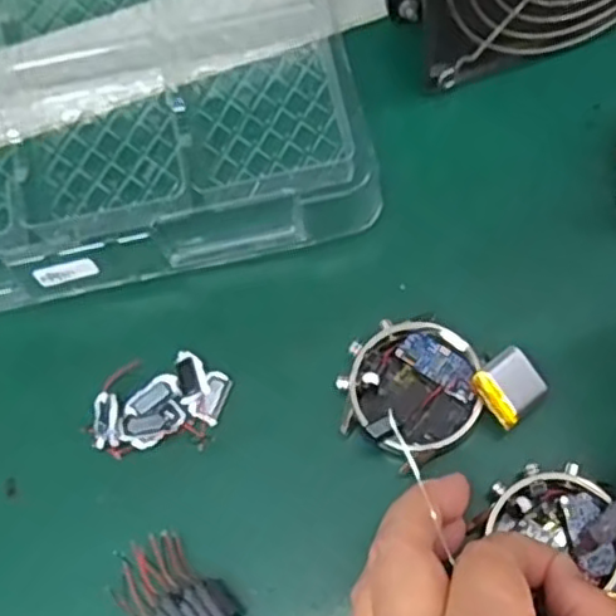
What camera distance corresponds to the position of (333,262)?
0.29 metres

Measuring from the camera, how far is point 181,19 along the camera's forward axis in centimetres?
34.6

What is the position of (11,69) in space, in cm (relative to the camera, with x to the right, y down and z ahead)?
(-10.8, -8.5, 34.4)

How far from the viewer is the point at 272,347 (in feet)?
0.93

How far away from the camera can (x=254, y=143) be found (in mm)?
313

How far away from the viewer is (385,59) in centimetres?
32.9

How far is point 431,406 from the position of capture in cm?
26.7

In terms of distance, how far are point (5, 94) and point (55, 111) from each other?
0.065ft

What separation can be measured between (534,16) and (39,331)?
8.31 inches

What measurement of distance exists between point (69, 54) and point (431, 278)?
0.550 ft

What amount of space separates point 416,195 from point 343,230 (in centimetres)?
3.2

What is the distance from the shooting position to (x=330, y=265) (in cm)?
29.1

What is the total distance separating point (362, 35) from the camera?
33.5cm

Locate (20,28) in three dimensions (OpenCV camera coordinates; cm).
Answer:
(-10.8, -10.4, 35.6)

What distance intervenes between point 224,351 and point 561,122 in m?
0.16

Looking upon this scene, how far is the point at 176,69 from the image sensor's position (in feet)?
1.11

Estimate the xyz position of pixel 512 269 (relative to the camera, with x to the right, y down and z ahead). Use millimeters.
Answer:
(77, -13, 289)
